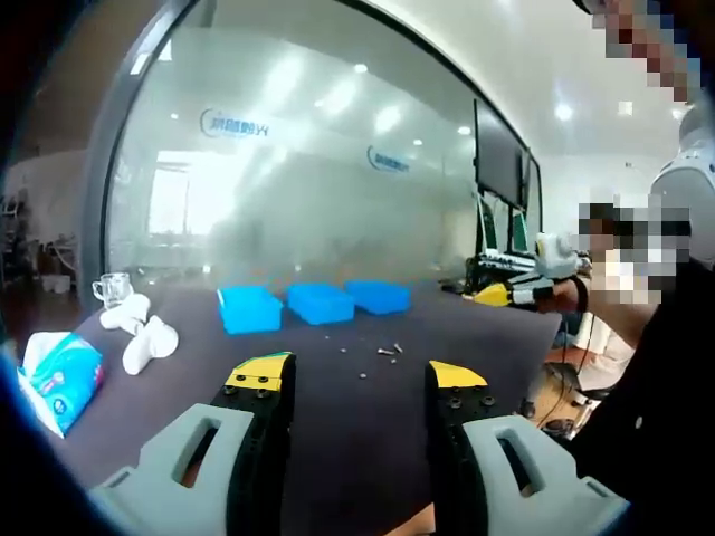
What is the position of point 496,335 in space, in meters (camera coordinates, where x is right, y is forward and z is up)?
(0.294, 0.452, -0.163)

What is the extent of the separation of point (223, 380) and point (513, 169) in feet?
4.547

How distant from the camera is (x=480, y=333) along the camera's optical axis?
47.0 centimetres

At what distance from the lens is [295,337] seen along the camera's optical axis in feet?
1.408

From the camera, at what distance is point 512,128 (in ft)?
6.634

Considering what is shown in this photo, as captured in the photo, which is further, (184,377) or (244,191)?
(244,191)

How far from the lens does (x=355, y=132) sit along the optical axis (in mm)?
834

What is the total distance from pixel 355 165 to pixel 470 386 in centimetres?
88.6

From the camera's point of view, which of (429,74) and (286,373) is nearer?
(286,373)

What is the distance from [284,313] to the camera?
0.564 m

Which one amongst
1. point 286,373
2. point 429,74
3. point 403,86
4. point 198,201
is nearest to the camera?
point 286,373

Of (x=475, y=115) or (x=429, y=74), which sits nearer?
(x=475, y=115)

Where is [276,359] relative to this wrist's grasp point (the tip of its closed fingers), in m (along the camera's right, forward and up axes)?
(-0.038, -0.026, 0.006)

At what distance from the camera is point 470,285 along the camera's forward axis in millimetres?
868

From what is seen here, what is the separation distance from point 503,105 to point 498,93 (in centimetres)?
21.4

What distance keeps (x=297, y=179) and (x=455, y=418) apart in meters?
0.784

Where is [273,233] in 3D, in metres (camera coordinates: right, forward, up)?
(-0.287, 0.707, 0.089)

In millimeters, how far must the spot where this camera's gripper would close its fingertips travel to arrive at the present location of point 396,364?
251

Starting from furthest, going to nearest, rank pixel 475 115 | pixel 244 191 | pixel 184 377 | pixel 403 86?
pixel 403 86 > pixel 475 115 > pixel 244 191 > pixel 184 377

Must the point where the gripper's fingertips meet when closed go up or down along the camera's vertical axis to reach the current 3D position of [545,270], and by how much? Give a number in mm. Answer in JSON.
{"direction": "up", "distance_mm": 37}

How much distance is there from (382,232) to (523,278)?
672 mm

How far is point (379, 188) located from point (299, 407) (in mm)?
856

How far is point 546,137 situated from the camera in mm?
2149

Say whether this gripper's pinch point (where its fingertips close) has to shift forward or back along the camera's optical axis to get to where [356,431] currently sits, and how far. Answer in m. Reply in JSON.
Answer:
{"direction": "forward", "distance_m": 0.072}

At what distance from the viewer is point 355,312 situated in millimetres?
615

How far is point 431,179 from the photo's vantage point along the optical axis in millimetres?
1127

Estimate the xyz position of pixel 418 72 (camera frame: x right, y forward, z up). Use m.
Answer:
(0.307, 1.005, 1.082)
